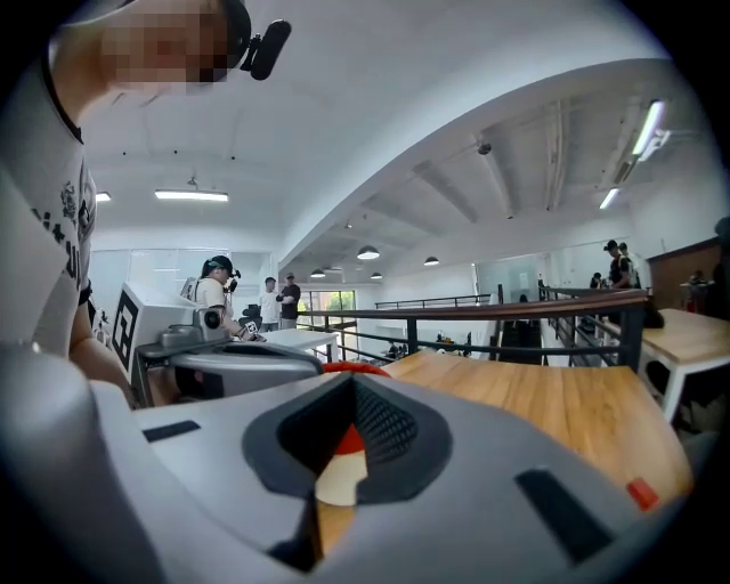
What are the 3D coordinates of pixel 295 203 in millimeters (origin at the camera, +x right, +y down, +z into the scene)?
(-1083, -1584, 2860)

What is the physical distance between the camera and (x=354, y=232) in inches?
182.49

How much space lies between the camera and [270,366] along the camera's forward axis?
0.306ft

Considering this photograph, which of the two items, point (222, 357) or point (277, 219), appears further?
point (277, 219)

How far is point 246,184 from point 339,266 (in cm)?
413.4

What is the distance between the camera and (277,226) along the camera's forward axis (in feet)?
11.42

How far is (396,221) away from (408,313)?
3.97 m

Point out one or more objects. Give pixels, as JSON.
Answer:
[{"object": "cream block", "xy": [331, 480]}]

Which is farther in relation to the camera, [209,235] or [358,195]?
[209,235]

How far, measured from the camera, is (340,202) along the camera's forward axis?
171.8 centimetres

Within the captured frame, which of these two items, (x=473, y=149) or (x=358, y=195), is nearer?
(x=358, y=195)

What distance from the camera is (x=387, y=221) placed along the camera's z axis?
14.528 feet

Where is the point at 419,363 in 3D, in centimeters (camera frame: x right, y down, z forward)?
(30.7, 35.2, 76.8)

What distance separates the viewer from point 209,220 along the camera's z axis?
268.3 centimetres

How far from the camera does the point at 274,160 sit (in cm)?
217.4

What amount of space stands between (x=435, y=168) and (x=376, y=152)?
84.97 inches

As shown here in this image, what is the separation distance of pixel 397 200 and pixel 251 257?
11.789 ft

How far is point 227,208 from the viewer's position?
9.194 ft
